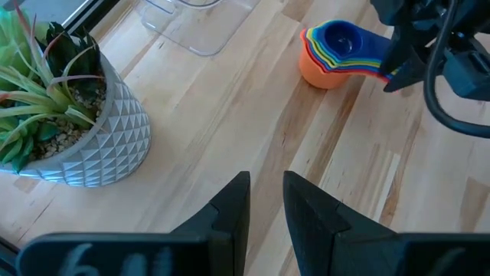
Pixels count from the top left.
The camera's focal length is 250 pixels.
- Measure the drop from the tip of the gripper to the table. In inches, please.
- 8.5 in
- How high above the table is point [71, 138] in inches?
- 4.7 in
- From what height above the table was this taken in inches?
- 12.8 in
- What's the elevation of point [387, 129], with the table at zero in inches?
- 0.0 in
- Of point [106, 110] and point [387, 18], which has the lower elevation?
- Point [106, 110]
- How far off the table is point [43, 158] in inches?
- 4.8 in
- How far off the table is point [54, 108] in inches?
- 5.9 in
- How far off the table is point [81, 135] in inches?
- 4.7 in
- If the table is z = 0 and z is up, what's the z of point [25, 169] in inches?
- 4.9 in
